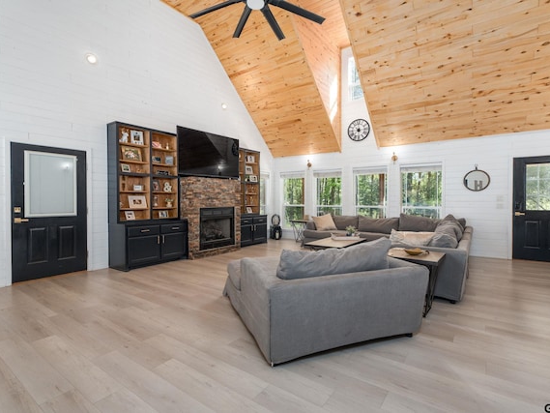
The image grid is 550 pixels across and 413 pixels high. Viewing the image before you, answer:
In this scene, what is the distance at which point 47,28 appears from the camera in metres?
4.52

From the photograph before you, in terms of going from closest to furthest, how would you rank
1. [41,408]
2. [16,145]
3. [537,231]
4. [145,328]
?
1. [41,408]
2. [145,328]
3. [16,145]
4. [537,231]

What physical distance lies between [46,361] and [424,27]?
20.8ft

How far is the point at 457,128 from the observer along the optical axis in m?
6.06

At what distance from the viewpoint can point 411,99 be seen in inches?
231

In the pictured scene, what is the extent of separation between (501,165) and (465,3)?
333cm

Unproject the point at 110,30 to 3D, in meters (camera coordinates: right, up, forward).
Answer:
(-2.95, 3.17, 5.27)

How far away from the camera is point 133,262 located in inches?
198

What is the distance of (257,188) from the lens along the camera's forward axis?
839cm

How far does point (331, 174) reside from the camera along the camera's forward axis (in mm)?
8322

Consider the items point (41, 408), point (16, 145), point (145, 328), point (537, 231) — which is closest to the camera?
point (41, 408)

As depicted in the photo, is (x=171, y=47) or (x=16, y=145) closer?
(x=16, y=145)

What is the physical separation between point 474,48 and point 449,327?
452cm

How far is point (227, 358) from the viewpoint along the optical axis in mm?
2242

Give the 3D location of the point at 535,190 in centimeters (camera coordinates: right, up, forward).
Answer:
(518, 33, 556)

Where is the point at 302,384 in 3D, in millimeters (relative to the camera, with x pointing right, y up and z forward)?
(182, -1182, 1910)

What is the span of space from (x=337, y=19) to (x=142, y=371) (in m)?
7.23

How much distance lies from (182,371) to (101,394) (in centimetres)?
49

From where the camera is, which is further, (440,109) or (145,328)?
(440,109)

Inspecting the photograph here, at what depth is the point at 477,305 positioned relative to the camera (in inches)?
129

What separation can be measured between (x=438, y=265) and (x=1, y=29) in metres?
6.44

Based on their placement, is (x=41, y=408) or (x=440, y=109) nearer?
(x=41, y=408)

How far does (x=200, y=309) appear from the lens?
3.21 meters
